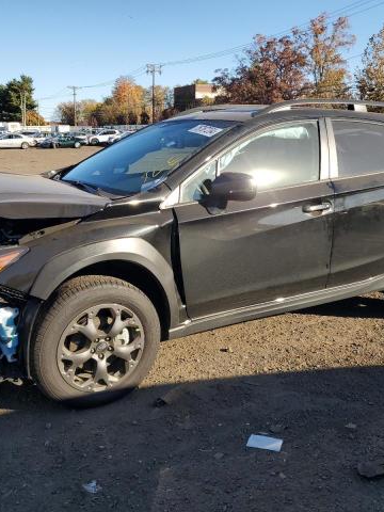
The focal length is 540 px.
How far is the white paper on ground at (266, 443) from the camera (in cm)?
303.9
